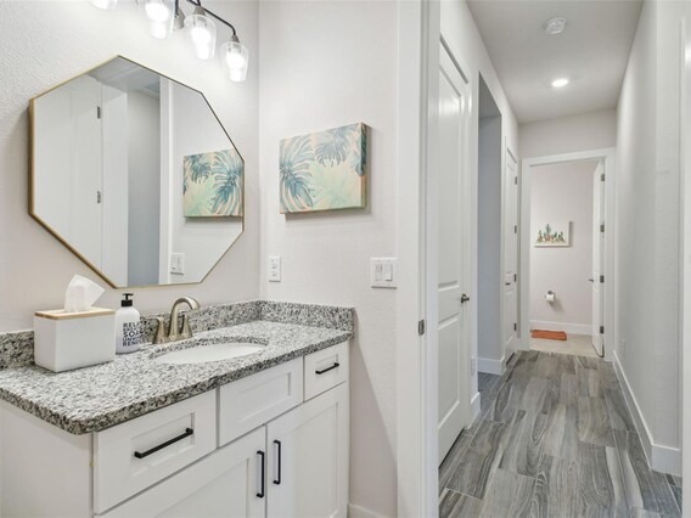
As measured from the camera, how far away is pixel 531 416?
8.94ft

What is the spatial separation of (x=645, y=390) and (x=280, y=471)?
2.28 m

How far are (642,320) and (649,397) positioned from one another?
474 millimetres

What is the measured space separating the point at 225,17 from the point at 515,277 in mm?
3924

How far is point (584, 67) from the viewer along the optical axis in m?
3.30

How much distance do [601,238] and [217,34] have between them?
428 cm

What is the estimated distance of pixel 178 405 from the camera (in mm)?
896

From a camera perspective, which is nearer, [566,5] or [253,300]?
[253,300]

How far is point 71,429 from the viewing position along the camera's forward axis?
721 mm

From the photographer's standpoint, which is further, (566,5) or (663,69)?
(566,5)

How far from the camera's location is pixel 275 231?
182 cm

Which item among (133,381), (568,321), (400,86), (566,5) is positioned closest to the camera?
(133,381)

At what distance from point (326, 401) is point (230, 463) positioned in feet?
1.51

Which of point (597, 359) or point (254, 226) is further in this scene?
point (597, 359)

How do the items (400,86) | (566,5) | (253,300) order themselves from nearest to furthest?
1. (400,86)
2. (253,300)
3. (566,5)

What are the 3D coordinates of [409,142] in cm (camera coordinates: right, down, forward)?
(24, -43, 143)

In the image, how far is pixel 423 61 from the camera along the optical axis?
1414mm

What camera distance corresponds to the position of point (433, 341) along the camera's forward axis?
4.93 feet

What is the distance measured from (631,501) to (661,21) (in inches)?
95.4

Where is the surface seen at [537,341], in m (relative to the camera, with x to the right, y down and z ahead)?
(2.57, 1.10, 5.17)

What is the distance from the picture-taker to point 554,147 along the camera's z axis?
447 cm

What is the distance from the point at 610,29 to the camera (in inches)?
109

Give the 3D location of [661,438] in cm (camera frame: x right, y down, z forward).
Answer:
(168, 95, 205)
